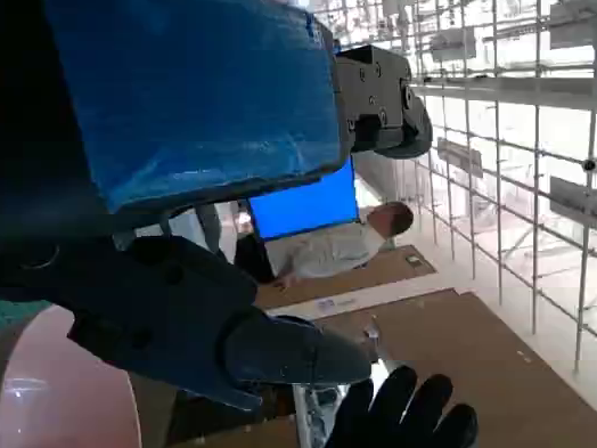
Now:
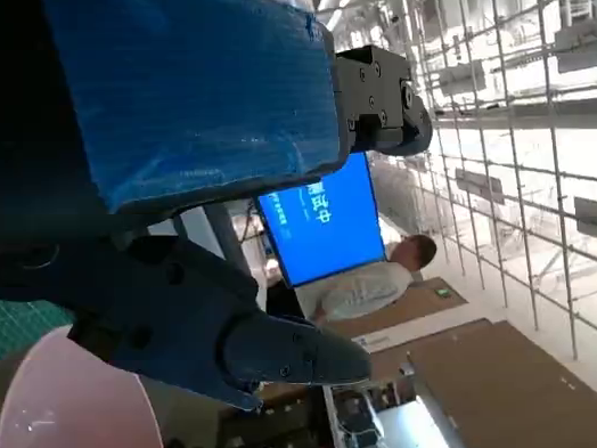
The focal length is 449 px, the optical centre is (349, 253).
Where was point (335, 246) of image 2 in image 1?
[309, 204]
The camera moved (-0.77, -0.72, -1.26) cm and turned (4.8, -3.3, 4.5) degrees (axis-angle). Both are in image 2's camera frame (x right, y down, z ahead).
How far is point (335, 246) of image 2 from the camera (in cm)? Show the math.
In image 1: (309, 204)
Lens distortion: small
Corrected for the turn = (309, 204) rotated by (-4.8, 3.3, -4.5) degrees = (333, 244)
Shift in x = 333 - 335 = -2 px, too small to triangulate
Depth by eye ~ 144.6 cm
